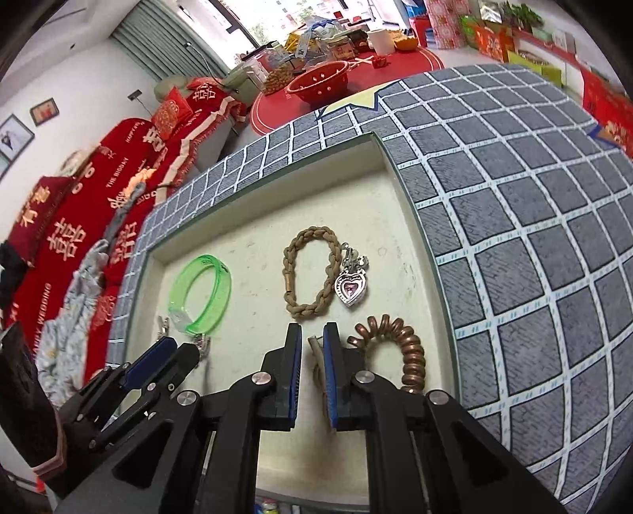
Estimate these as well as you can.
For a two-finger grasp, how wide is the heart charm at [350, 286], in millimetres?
18 millimetres.
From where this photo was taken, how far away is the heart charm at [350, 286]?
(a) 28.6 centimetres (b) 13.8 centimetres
b
